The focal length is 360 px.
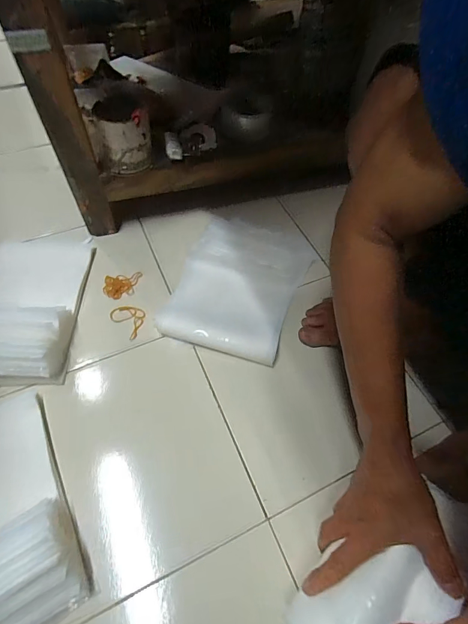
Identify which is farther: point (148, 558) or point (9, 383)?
point (9, 383)

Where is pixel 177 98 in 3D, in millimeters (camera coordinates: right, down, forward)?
(-109, -409, 660)

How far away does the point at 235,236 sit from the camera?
65.6 cm

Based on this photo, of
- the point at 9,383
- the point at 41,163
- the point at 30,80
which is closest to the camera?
the point at 30,80

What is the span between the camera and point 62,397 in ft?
1.752

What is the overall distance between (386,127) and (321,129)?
38.1cm

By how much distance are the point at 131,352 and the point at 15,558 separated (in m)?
0.279

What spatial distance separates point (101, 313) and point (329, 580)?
479 mm

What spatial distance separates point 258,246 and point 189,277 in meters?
0.137

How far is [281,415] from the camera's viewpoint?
0.541 m

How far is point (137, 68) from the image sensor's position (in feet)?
2.451

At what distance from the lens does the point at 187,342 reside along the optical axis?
0.585m

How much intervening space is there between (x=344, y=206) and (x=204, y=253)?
1.084ft

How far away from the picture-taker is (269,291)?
2.038 ft

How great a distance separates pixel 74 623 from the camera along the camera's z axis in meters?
0.412

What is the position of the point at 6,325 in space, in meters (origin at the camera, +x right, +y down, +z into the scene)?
(-0.334, 0.019, 0.525)

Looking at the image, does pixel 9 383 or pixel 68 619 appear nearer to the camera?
pixel 68 619

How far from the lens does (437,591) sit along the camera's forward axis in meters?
0.325

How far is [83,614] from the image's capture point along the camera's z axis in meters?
0.415

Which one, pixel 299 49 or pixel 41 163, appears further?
pixel 41 163

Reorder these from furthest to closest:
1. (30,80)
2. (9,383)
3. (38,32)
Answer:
1. (9,383)
2. (30,80)
3. (38,32)

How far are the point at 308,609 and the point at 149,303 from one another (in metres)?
0.455

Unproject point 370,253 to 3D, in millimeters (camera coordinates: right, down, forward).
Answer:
(131, -57, 339)
